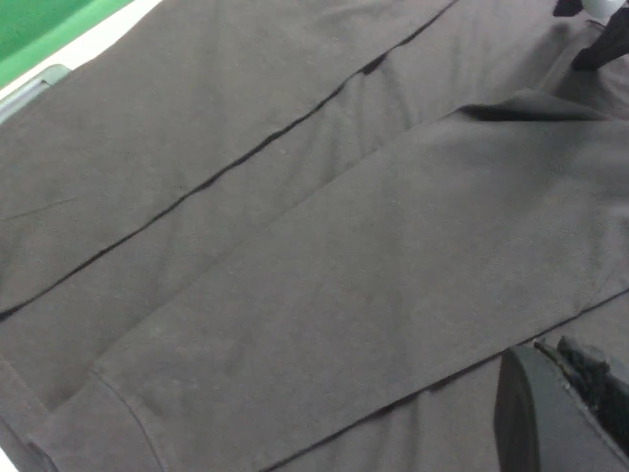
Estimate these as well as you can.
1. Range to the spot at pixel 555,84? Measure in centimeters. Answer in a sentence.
From where the picture was taken, the spot at pixel 555,84 is about 46.3 cm away.
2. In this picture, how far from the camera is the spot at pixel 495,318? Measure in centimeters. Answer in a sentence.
Relative to the camera, the spot at pixel 495,318 sits at a depth of 37.9 cm.
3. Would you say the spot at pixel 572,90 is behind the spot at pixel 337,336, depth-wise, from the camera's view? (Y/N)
Y
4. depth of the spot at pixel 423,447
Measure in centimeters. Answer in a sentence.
In camera coordinates, the spot at pixel 423,447 has a depth of 34.4 cm.
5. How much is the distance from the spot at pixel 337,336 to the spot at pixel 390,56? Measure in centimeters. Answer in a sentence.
The straight-line distance between the spot at pixel 337,336 and the spot at pixel 390,56 is 24.1 cm.
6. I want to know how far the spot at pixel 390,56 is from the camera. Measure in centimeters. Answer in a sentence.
As far as I can tell, the spot at pixel 390,56 is 48.3 cm from the camera.
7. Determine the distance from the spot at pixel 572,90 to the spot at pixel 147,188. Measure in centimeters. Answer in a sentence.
Going straight from the spot at pixel 572,90 to the spot at pixel 147,188 covers 33.2 cm.
